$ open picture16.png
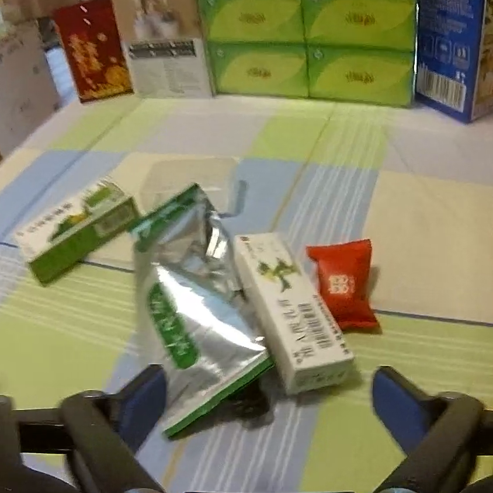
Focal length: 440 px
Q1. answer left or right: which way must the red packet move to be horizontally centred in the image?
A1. Left

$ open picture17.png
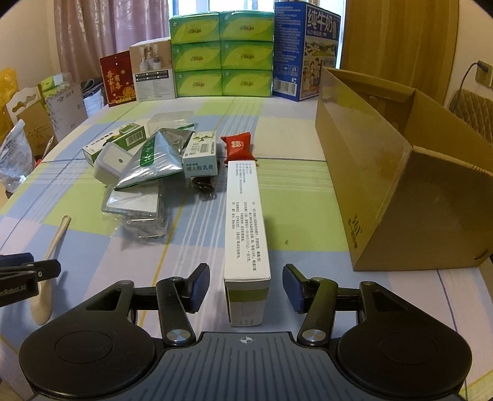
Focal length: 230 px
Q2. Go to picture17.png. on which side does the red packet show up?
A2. Left

